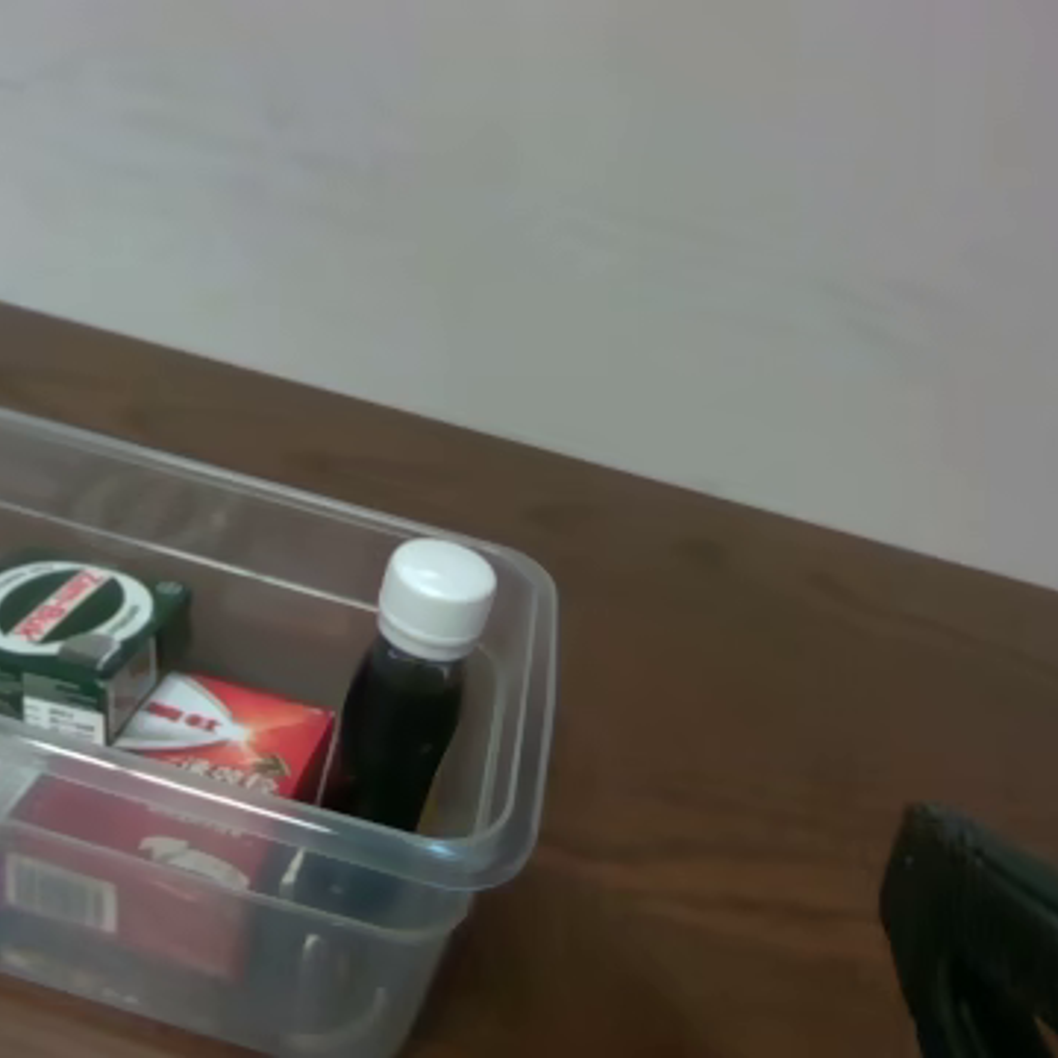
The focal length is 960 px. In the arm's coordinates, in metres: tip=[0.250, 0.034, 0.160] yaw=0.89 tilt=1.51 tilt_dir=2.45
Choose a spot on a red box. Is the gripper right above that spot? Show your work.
Red box: pixel (216, 733)
Going straight down, the gripper lands: below the image
Offset right in the image ≈ -0.042 m
Offset up in the image ≈ 0.157 m
Image right, in the arm's axes = (cos(yaw), sin(yaw)) = (cos(0.89), sin(0.89)) = (0.629, 0.777)
Image up, in the arm's axes = (-sin(yaw), cos(yaw)) = (-0.777, 0.629)
Move = offset right * image right + offset up * image up = -0.042 * (0.629, 0.777) + 0.157 * (-0.777, 0.629) = (-0.148, 0.066) m
Goal = tip + move = (0.250, 0.034) + (-0.148, 0.066) = (0.102, 0.100) m
Distance to move = sqrt((-0.148)^2 + 0.066^2) = 0.162 m
Lined up (within 0.02 m)? 0.162 >= 0.02, so no
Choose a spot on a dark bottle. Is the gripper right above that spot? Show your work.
Dark bottle: pixel (407, 706)
Going straight down, the gripper lands: below the image
Offset right in the image ≈ 0.012 m
Offset up in the image ≈ 0.137 m
Image right, in the arm's axes = (cos(yaw), sin(yaw)) = (cos(0.89), sin(0.89)) = (0.629, 0.777)
Image up, in the arm's axes = (-sin(yaw), cos(yaw)) = (-0.777, 0.629)
Move = offset right * image right + offset up * image up = 0.012 * (0.629, 0.777) + 0.137 * (-0.777, 0.629) = (-0.099, 0.095) m
Goal = tip + move = (0.250, 0.034) + (-0.099, 0.095) = (0.151, 0.129) m
Distance to move = sqrt((-0.099)^2 + 0.095^2) = 0.137 m
Lined up (within 0.02 m)? 0.137 >= 0.02, so no
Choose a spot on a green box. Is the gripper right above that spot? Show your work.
Green box: pixel (54, 636)
Going straight down, the gripper lands: below the image
Offset right in the image ≈ -0.092 m
Offset up in the image ≈ 0.163 m
Image right, in the arm's axes = (cos(yaw), sin(yaw)) = (cos(0.89), sin(0.89)) = (0.629, 0.777)
Image up, in the arm's axes = (-sin(yaw), cos(yaw)) = (-0.777, 0.629)
Move = offset right * image right + offset up * image up = -0.092 * (0.629, 0.777) + 0.163 * (-0.777, 0.629) = (-0.185, 0.031) m
Goal = tip + move = (0.250, 0.034) + (-0.185, 0.031) = (0.065, 0.065) m
Distance to move = sqrt((-0.185)^2 + 0.031^2) = 0.188 m
Lined up (within 0.02 m)? 0.188 >= 0.02, so no
